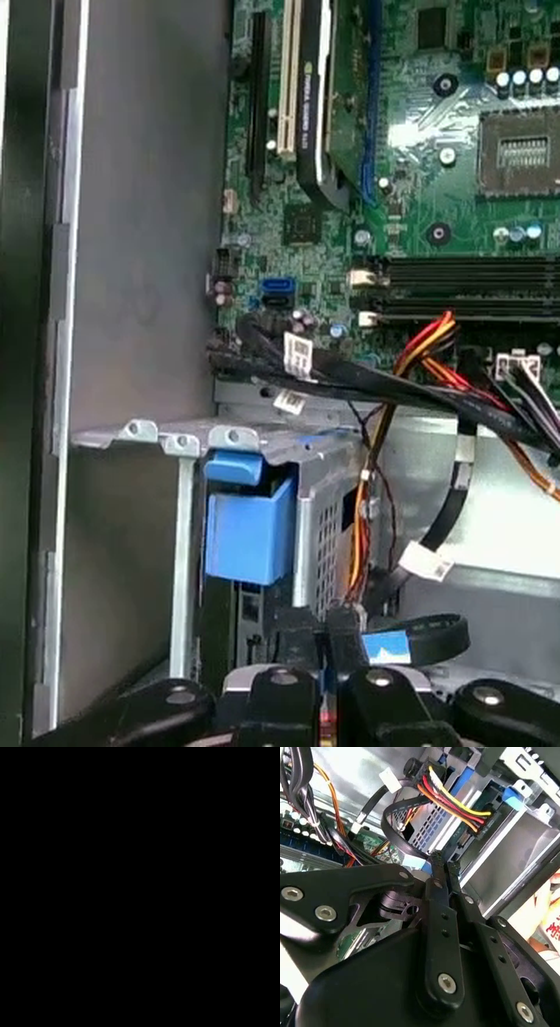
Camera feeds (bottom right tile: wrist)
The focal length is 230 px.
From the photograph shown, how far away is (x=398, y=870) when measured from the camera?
11.3 cm

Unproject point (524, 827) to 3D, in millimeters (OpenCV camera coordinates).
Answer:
(108, -62, 239)

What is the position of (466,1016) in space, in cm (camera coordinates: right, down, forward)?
(1.3, 3.6, 6.4)

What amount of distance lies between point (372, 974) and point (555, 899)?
2.413 ft

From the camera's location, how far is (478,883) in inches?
10.86

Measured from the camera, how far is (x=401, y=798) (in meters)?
0.269

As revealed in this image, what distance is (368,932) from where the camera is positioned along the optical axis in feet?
1.032

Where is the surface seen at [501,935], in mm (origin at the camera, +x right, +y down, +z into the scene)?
(38, 23, 109)

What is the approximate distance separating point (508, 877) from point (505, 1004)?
19.7 centimetres

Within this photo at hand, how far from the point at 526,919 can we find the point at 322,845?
0.422m

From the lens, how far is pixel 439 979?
6.3 cm

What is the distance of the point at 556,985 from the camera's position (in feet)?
0.278

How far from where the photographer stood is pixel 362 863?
0.248 meters

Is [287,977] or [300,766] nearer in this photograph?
[287,977]

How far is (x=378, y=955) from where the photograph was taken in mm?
71

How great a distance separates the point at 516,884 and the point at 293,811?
246 mm

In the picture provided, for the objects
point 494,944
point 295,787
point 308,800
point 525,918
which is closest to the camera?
point 494,944

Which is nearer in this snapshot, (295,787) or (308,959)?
(308,959)

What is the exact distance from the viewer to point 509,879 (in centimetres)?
24.1

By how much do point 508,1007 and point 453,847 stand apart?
14.0cm

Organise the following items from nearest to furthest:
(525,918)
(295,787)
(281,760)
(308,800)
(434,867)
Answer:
(281,760) < (434,867) < (295,787) < (308,800) < (525,918)

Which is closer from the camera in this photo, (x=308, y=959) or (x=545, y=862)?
(x=308, y=959)

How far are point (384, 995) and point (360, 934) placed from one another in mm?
269
